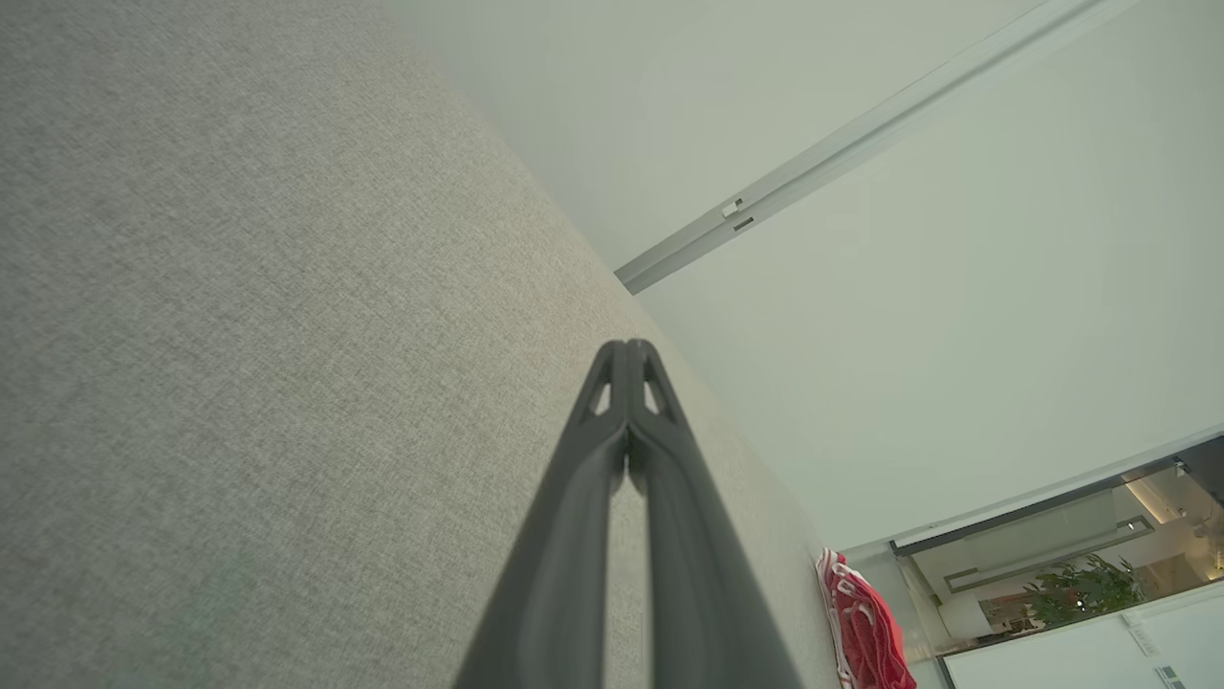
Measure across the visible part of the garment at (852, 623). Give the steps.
Physical size: about 6.7 cm
Edges: (832, 629), (890, 613)
Size in pixels = sqrt((890 - 832)^2 + (629 - 613)^2) = 60 px
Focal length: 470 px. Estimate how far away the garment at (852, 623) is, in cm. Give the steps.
Depth = focal length * physical size / size in pixels = 470 * 6.7 / 60 = 52.5 cm
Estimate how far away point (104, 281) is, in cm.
13.8
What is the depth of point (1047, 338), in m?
0.860
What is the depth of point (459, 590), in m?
0.191
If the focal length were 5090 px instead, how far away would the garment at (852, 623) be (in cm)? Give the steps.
Depth = focal length * physical size / size in pixels = 5090 * 6.7 / 60 = 568.4 cm
